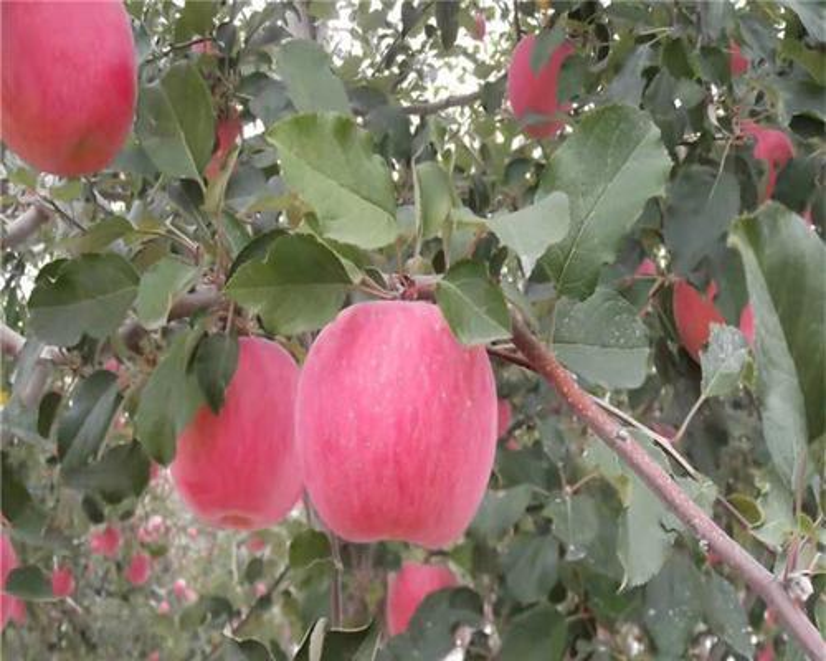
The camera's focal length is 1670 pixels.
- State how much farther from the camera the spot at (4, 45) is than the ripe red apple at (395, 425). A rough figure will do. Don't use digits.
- Eleven centimetres.
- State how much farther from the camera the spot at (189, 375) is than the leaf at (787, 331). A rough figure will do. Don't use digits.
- Twenty-eight centimetres.
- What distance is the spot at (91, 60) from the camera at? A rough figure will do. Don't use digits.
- Seventy-six centimetres.
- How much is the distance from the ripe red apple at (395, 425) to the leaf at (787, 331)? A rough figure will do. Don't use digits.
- Eighteen centimetres.
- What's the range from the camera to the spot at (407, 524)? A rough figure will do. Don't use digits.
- Sixty-seven centimetres.
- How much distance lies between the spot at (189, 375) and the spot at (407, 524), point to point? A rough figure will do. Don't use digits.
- Eighteen centimetres.
